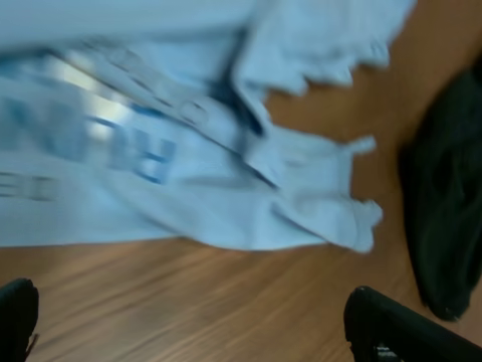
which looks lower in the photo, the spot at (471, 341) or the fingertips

the spot at (471, 341)

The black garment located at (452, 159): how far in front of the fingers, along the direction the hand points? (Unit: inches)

10.1 inches

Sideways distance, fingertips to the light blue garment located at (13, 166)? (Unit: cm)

left by 10.3 centimetres

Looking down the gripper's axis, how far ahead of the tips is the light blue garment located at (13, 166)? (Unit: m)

0.100 metres

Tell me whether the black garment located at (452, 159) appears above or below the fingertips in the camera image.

above

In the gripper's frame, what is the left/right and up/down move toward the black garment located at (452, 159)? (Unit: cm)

right by 28.1 centimetres and down by 6.0 centimetres

